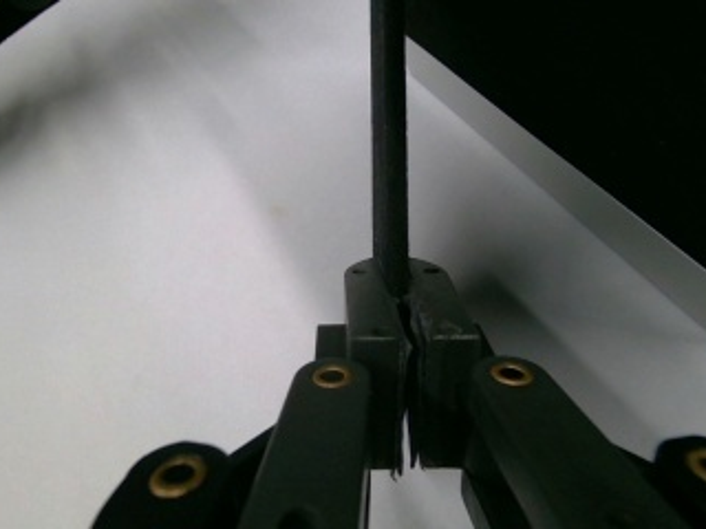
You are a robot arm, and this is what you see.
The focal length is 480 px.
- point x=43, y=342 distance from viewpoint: 21 cm
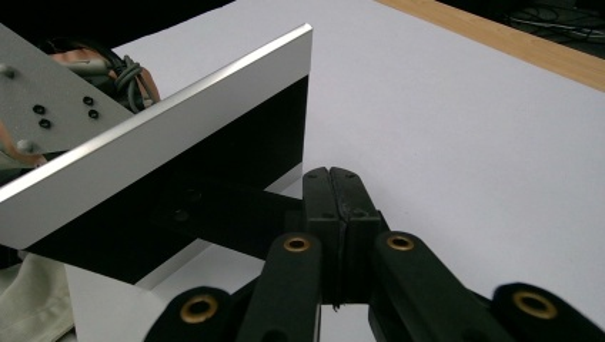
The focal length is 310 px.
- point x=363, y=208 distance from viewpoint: 8 cm
